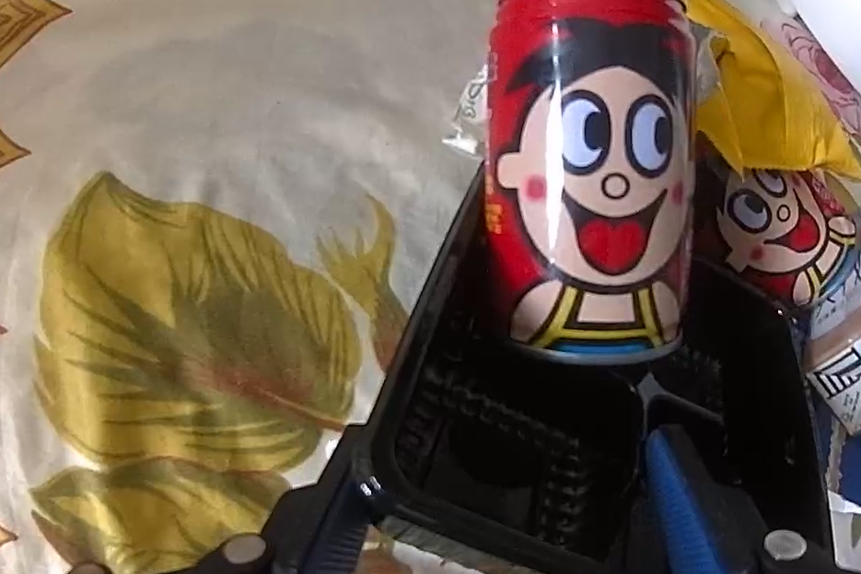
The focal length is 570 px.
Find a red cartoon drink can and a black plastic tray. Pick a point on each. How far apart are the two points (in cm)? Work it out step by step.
Red cartoon drink can: pixel (589, 146), depth ≈ 11.2 cm
Black plastic tray: pixel (497, 458), depth ≈ 11.4 cm
Gap across the image ≈ 6.7 cm
Depth gap = 11.4 - 11.2 = 0.2 cm
Straight-line distance = sqrt(gap across the image^2 + depth gap^2) = sqrt(6.7^2 + 0.2^2) = 6.7 cm
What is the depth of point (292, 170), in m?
0.167
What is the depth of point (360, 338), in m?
0.162
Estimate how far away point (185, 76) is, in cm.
15.9
